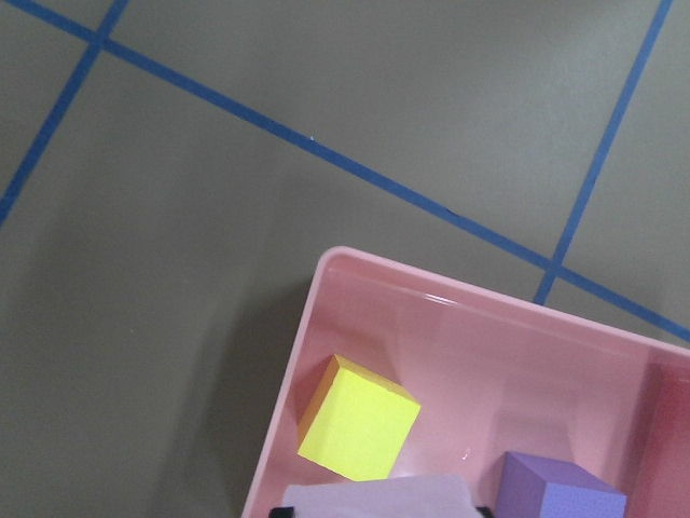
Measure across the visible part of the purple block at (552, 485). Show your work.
True size ≈ 7.8 cm
Opposite edges: (500, 485), (608, 485)
Size in pixels = 608 - 500 = 108 px
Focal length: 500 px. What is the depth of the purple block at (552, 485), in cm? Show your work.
Depth = focal length × true size / size in pixels = 500 × 7.8 / 108 = 36.1 cm
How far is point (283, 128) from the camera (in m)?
0.39
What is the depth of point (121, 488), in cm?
37.0
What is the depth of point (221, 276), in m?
0.38
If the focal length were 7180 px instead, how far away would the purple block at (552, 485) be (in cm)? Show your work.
Depth = focal length × true size / size in pixels = 7180 × 7.8 / 108 = 518.6 cm
